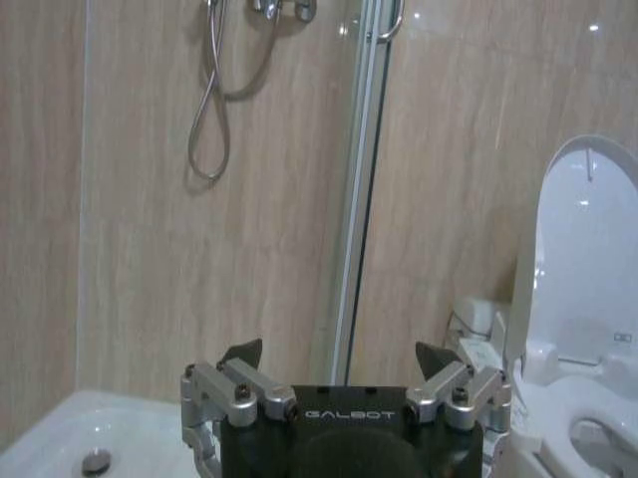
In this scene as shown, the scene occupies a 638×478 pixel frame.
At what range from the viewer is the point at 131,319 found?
3.378 feet

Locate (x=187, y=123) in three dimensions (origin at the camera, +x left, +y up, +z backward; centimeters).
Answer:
(42.6, 27.0, -100.1)

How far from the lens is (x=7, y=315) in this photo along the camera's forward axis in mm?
792

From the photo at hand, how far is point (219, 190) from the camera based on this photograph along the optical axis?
3.356 ft

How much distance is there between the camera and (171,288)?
3.393 ft

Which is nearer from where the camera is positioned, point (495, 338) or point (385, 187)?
point (495, 338)

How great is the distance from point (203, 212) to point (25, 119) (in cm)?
45.1

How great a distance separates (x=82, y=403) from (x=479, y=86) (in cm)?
146.0

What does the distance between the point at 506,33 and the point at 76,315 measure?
1.52 metres

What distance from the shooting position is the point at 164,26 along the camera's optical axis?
975 millimetres

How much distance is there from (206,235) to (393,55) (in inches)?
28.58

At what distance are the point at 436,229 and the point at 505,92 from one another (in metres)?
0.40

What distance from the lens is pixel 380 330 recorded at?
1099 mm

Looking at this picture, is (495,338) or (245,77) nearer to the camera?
(495,338)

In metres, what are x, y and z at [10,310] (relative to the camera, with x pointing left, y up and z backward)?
(0.782, -0.131, -0.800)

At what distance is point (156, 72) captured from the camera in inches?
38.72

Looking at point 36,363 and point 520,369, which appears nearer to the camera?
point 520,369

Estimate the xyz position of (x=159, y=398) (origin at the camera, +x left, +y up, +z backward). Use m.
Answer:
(0.548, -0.391, -1.059)

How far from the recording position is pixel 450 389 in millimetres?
148

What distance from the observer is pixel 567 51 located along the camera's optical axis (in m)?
1.07

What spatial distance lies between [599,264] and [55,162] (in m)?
1.48
